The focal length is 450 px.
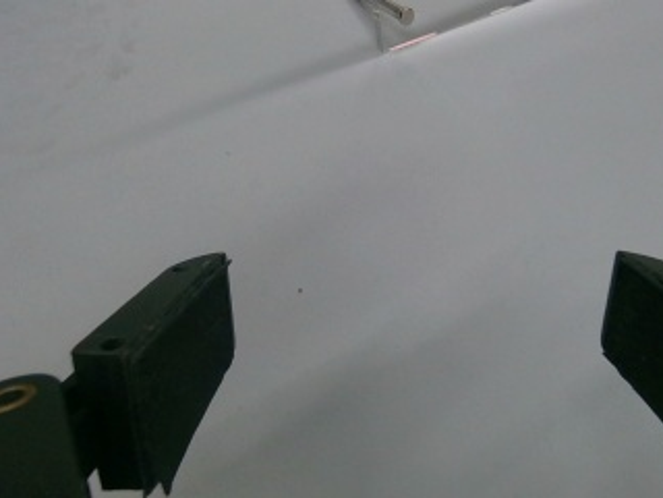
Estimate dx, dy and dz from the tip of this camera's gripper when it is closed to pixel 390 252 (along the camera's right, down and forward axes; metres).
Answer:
(0.002, -0.006, 0.048)

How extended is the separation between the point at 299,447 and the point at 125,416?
0.074 m

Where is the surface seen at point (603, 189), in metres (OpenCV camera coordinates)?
(0.104, -0.023, 0.163)

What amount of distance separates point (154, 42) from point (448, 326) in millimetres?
219

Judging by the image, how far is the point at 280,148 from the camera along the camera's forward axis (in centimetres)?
19.5

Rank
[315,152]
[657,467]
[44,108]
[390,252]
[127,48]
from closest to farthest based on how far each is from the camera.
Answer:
[657,467] < [390,252] < [315,152] < [44,108] < [127,48]

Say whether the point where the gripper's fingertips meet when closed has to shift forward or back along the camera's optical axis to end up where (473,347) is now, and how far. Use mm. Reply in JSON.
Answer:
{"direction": "forward", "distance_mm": 25}

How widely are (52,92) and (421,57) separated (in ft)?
0.604

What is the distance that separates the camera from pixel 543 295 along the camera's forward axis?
0.471ft

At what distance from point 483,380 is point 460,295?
2.9 cm

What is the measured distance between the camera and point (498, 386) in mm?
130

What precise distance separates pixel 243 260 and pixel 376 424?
74 mm

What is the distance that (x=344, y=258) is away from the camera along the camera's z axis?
0.161 m

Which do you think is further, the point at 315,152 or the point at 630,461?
the point at 315,152

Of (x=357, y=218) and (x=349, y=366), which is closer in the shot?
(x=349, y=366)

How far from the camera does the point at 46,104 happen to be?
229mm

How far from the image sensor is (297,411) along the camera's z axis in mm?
135

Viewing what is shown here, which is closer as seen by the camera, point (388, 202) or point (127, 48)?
point (388, 202)

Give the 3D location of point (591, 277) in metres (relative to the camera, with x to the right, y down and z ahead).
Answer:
(0.088, 0.009, 0.145)

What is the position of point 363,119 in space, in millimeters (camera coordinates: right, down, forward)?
(15, -57, 199)

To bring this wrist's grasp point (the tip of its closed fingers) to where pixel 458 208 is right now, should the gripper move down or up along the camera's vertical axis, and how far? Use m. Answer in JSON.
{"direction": "up", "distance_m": 0.023}

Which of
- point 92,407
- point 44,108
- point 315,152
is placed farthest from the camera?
point 44,108

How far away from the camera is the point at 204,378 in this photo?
0.279 feet

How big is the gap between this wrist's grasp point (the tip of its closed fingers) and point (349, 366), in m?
0.042

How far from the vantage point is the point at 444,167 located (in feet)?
0.586

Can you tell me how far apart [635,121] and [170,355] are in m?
0.201

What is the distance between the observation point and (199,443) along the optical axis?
134 mm
